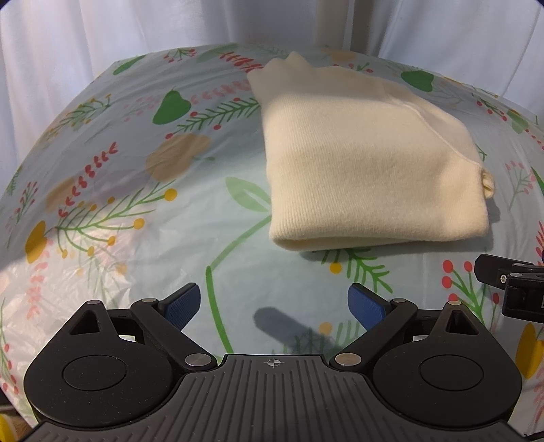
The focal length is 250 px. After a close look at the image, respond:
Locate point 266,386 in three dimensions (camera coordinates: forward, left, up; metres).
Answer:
(0.050, 0.001, -0.037)

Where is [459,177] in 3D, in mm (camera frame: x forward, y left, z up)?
(177, -164, 41)

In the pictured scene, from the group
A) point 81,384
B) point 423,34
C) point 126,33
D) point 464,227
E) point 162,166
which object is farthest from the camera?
point 126,33

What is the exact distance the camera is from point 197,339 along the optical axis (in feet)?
0.57

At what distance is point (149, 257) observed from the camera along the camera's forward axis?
0.21 metres

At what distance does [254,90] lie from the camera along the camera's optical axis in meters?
0.29

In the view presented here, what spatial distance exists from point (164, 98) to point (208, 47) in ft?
0.56

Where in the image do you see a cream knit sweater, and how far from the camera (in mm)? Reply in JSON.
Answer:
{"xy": [367, 170], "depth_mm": 184}

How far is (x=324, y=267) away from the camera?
19.5cm

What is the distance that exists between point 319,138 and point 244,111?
0.15 meters

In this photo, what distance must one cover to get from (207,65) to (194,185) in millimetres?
269

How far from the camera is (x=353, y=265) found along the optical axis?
195 millimetres

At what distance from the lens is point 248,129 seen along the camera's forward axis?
0.28m

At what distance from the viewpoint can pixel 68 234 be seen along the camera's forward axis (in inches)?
8.83

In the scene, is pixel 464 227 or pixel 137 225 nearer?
pixel 464 227

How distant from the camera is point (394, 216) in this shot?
0.17m

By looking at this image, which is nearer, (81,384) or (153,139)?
(81,384)

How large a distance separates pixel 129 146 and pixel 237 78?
0.19 meters
